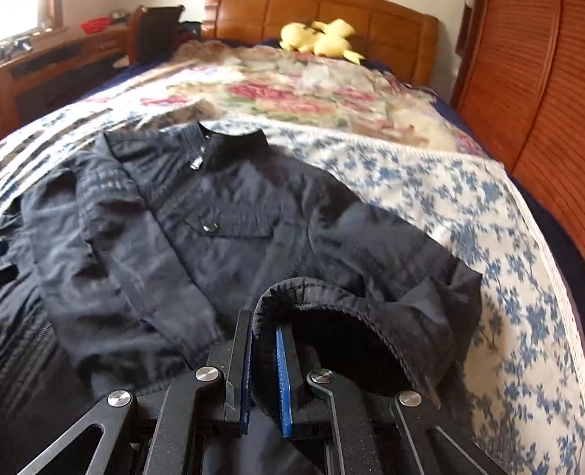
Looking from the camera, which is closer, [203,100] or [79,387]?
[79,387]

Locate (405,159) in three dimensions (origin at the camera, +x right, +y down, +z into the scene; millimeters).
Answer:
(247, -166, 567)

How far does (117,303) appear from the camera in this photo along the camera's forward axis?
0.224m

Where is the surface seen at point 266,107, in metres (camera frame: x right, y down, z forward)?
(-0.064, -0.360, 0.731)

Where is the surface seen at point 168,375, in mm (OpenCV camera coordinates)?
(-91, 104, 182)

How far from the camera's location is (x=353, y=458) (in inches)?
1.76

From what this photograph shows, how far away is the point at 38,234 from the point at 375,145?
654 mm

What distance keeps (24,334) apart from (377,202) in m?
0.493

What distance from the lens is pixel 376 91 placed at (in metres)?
1.115

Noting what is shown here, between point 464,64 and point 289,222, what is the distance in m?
1.436

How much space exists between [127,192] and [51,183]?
0.159 meters

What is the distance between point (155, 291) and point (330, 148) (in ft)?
1.444

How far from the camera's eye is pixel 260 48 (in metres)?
1.262

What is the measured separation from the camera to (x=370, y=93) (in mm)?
1059

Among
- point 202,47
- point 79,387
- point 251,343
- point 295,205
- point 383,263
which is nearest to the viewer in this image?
point 251,343

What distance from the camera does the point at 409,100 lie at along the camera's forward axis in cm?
107.4

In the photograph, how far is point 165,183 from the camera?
39.4 cm

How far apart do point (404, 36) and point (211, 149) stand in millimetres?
1587

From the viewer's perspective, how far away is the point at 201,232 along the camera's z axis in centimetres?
33.0

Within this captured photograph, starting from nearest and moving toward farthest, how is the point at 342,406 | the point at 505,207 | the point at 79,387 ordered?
the point at 342,406 → the point at 79,387 → the point at 505,207

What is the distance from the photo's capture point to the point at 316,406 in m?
0.066

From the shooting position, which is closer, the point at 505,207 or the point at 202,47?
the point at 505,207

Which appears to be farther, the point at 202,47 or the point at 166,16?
the point at 202,47
